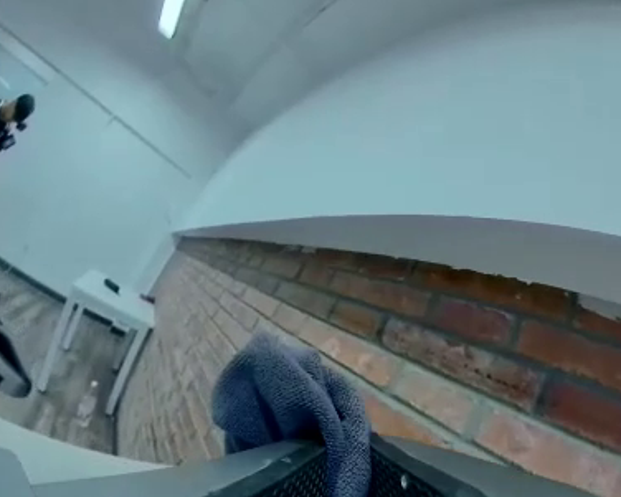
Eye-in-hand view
Operator: Give me the depth of the point at (367,347). (in centimeters) No need to be exact. Just the number.
Robot: 37
Operator: Of the point at (341,217) and the point at (152,449), which lies nearer to the camera?
Robot: point at (341,217)
Operator: How far is the point at (149,350) located from the point at (152,449) (centimeters)? No need to be exact. Just the number.
Robot: 78
Operator: Please tell me the depth of the point at (390,203) as seen from the camera. (in centimeters) No need to be exact. Just the number.
Robot: 33
Operator: the depth at the point at (534,246) (centimeters)? No need to be exact. Just the number.
Robot: 19
Operator: Depth of the point at (392,169) from the viewer (centimeters)? No need to be exact. Just the number.
Robot: 38
Operator: camera to the point at (149,350) distance pls
(in centimeters) No need to be exact. Just the number.
Robot: 132
Operator: If I drew a straight line from the point at (390,203) to the point at (367,347), how long would it be (centimeters)? No need to be exact. Just the number.
Robot: 22
